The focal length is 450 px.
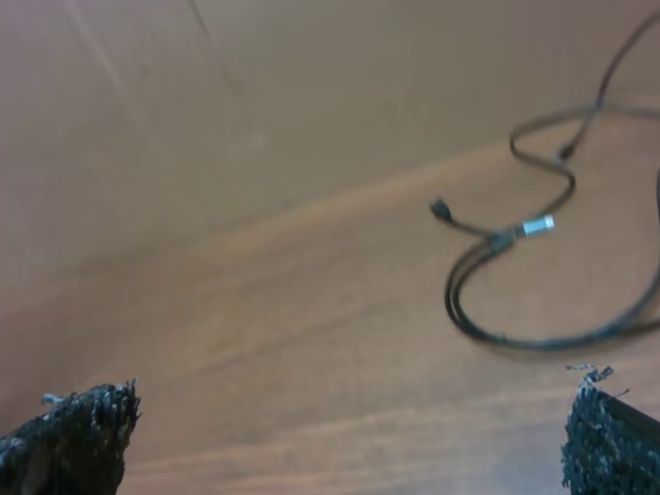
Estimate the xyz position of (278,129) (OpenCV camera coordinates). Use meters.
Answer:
(-0.068, -0.156, 0.595)

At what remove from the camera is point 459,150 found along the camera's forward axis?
591mm

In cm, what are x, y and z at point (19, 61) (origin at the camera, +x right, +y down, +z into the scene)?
(-38.5, -23.2, 57.1)

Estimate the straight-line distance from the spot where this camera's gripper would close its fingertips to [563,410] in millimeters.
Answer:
232

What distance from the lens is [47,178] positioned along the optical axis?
660 millimetres

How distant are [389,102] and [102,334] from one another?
461 millimetres

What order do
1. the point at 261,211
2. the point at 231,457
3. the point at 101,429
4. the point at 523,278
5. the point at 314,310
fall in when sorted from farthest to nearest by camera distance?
the point at 261,211 > the point at 314,310 > the point at 523,278 > the point at 231,457 > the point at 101,429

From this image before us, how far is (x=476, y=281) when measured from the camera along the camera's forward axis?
38.6 centimetres

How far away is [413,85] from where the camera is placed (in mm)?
550

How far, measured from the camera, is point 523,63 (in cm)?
52.5

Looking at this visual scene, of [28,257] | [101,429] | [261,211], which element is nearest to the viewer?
[101,429]

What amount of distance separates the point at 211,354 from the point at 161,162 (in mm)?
312

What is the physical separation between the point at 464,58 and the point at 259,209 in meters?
0.345

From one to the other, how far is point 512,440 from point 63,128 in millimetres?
647

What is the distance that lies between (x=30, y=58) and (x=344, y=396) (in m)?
0.563

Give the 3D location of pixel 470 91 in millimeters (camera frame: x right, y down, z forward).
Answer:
(177, -196, 548)

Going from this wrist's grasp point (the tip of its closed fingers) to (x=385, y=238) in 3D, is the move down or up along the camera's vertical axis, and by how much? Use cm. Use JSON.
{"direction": "up", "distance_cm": 4.4}

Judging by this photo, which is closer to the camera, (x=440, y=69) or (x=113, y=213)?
(x=440, y=69)

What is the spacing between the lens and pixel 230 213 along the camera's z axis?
0.672 metres

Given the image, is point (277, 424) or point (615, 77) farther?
point (615, 77)

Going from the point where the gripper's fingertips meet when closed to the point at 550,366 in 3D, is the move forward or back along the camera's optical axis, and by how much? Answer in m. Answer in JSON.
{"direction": "forward", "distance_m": 0.199}

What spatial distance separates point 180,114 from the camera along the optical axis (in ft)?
1.945

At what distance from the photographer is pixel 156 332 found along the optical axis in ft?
1.711

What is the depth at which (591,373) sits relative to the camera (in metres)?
0.279

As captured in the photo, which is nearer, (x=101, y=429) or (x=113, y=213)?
(x=101, y=429)

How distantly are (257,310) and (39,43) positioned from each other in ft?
1.397

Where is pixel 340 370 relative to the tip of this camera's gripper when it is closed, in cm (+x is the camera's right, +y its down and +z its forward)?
(0.4, 6.6, 27.1)
